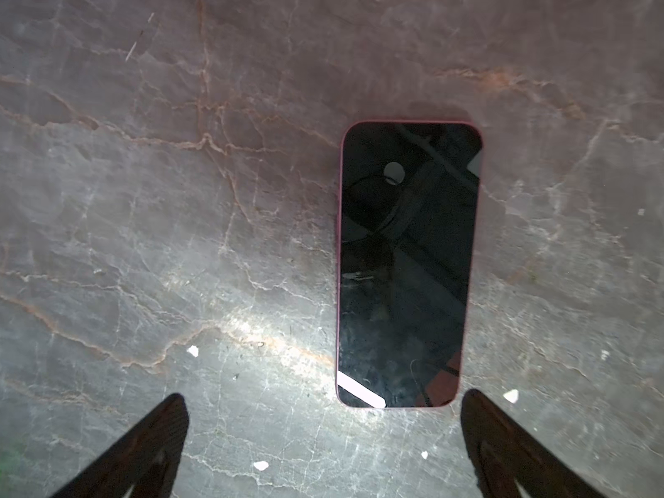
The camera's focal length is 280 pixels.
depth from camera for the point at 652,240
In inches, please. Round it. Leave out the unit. 6
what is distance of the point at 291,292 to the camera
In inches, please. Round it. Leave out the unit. 6
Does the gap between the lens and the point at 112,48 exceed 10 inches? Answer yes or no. no
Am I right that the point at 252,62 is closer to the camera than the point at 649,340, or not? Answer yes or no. yes
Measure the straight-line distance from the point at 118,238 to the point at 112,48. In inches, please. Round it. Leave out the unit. 3
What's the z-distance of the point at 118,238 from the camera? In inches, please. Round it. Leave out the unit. 6
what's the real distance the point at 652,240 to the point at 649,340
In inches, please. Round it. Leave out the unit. 2
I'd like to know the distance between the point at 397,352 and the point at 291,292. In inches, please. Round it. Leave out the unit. 3
